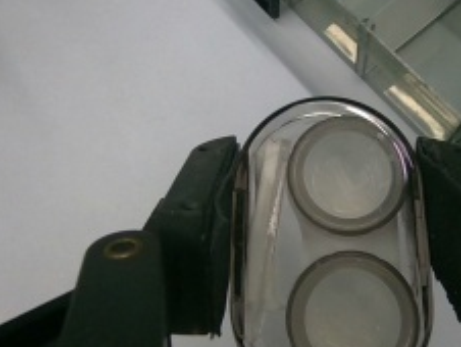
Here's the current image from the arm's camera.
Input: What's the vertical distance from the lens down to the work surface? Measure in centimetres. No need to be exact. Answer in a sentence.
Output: The camera is at 17 cm.
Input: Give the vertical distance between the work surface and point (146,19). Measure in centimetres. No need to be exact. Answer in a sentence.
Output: It's 0 cm up.
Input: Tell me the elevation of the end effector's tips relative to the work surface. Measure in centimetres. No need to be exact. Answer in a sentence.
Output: The drop is 6 cm.
